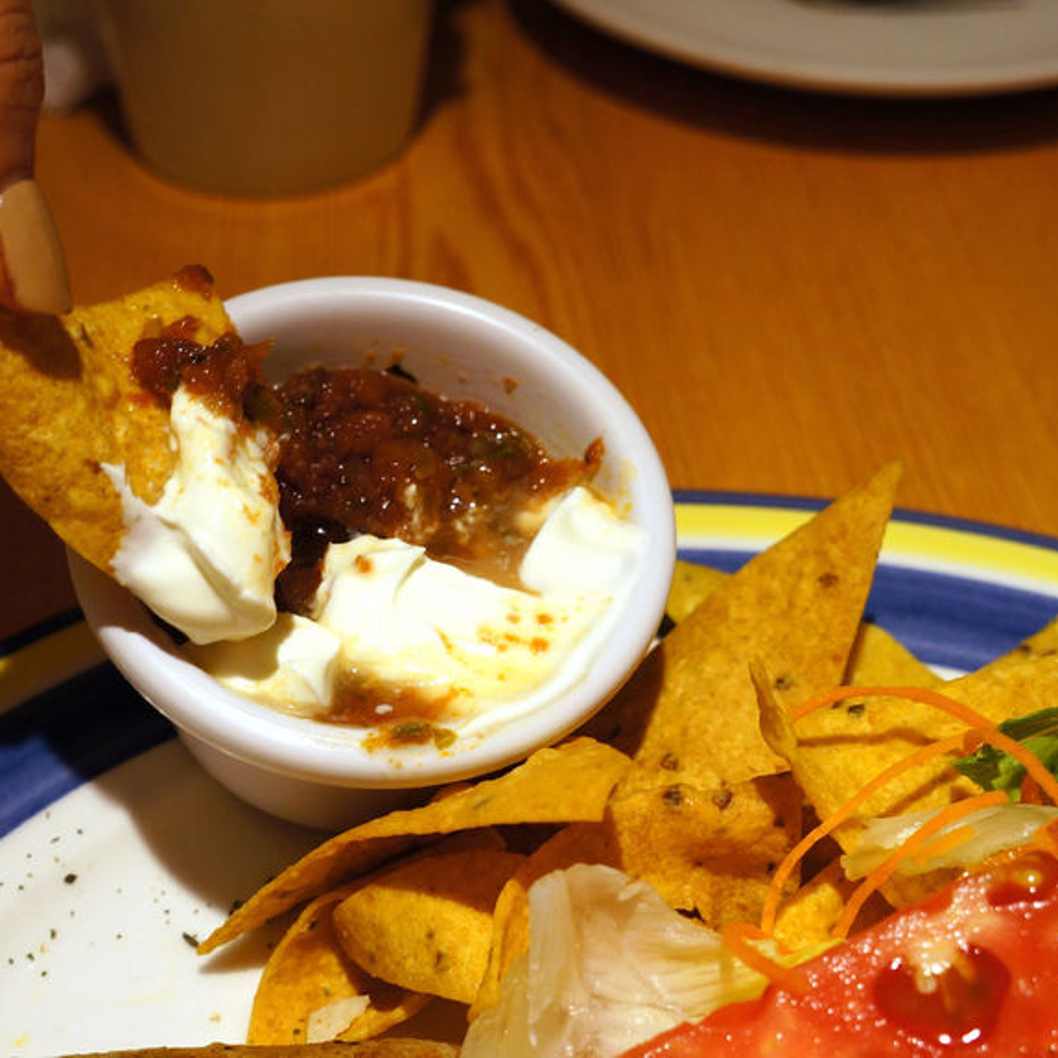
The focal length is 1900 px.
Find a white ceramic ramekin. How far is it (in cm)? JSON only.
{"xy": [450, 369], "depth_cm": 24.4}
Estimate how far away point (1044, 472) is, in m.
0.29
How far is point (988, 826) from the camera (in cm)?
21.2
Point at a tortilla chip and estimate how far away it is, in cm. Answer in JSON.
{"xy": [448, 813], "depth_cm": 20.8}
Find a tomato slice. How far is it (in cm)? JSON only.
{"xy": [959, 966], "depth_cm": 20.2}
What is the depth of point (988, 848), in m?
0.21
